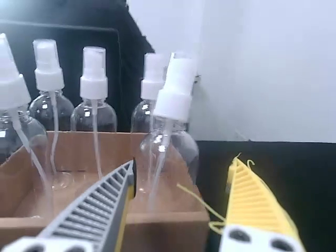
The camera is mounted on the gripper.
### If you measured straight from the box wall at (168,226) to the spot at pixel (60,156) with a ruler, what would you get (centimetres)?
15.4 cm

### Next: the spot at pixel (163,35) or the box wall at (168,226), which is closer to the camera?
the box wall at (168,226)

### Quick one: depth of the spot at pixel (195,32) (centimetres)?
147.2 cm

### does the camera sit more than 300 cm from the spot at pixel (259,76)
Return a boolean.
false

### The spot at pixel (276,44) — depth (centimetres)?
106.4 cm

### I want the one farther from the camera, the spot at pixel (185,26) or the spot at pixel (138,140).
the spot at pixel (185,26)

